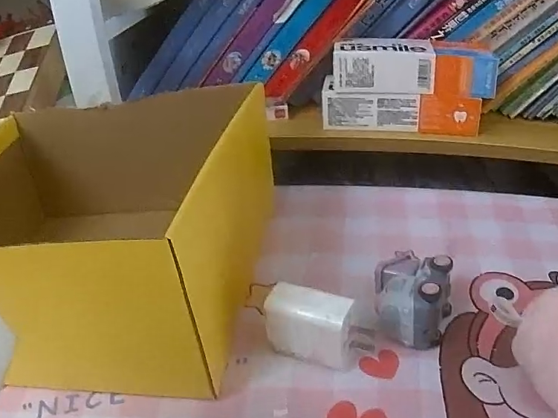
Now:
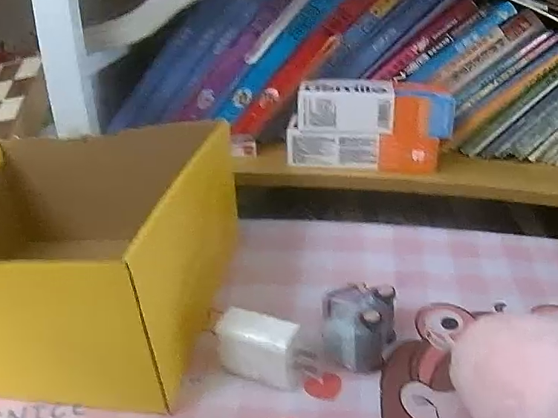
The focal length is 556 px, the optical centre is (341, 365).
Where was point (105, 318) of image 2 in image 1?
[145, 300]
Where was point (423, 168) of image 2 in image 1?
[465, 129]
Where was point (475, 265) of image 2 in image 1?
[525, 231]
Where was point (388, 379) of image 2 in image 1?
[447, 355]
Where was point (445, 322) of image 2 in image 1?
[500, 292]
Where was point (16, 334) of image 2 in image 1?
[45, 320]
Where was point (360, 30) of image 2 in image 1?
out of view
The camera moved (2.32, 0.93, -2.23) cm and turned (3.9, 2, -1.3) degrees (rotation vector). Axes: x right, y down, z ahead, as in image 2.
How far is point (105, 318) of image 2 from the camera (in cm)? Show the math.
Match in image 1: (145, 300)
Lens distortion: too large to triangulate
Depth by eye ~ 29.2 cm
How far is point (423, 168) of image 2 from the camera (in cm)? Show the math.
Match in image 1: (465, 129)
Lens distortion: too large to triangulate
Depth by eye ~ 51.5 cm
